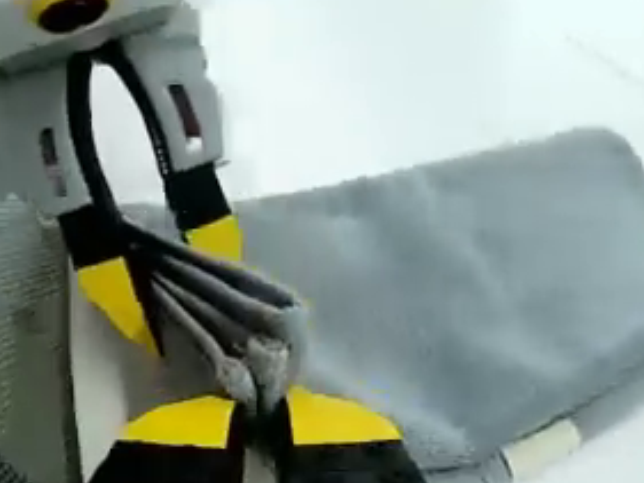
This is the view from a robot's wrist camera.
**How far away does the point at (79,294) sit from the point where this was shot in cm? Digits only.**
23.3

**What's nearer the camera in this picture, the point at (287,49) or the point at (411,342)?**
point at (411,342)

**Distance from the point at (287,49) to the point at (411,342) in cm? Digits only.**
34.2

